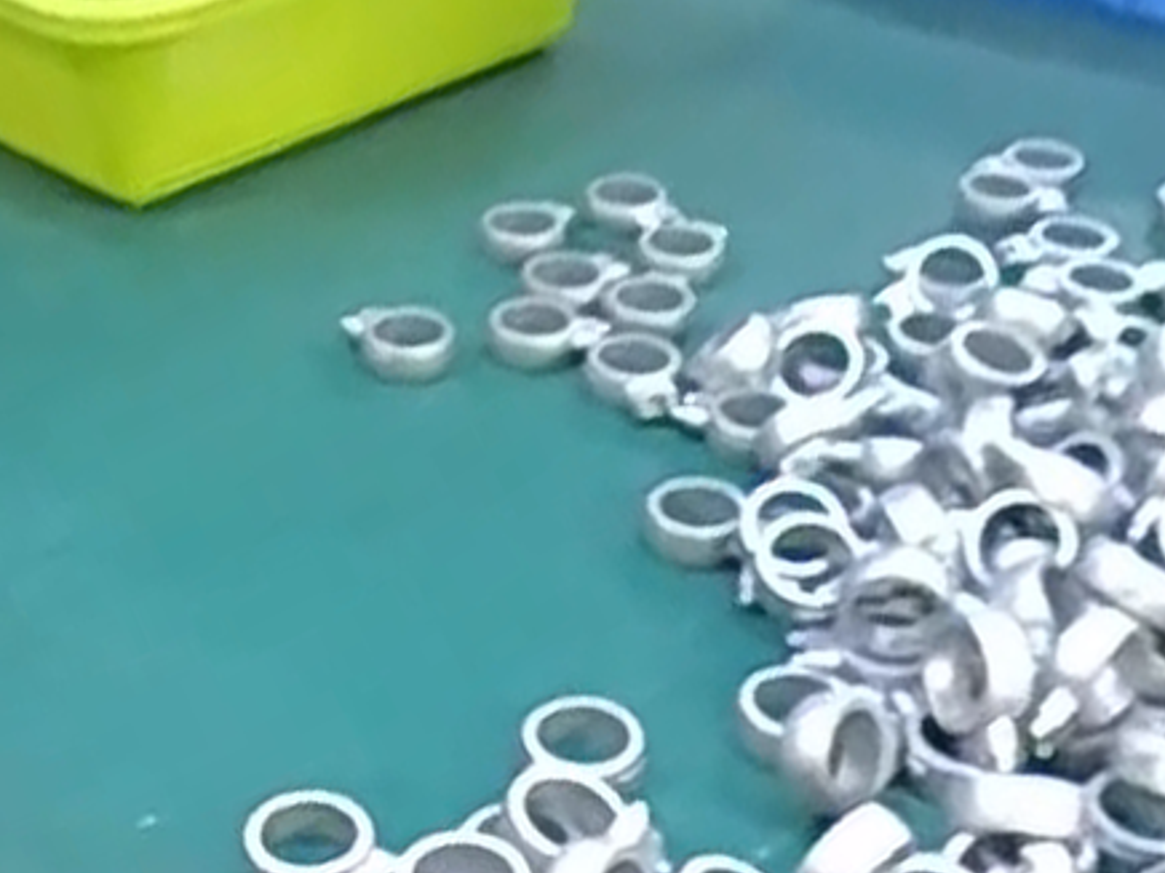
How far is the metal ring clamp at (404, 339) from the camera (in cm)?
57.8
